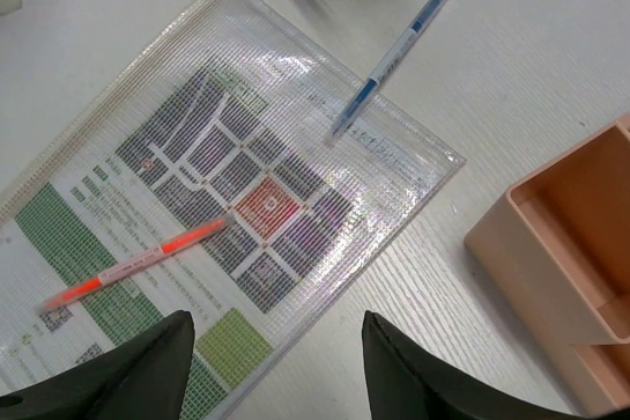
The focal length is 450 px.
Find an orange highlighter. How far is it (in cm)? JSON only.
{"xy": [173, 245], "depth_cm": 30.9}
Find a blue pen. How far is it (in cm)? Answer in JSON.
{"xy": [413, 34], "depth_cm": 31.8}
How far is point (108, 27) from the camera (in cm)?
36.0
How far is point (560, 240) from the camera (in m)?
0.285
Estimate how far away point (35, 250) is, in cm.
32.9
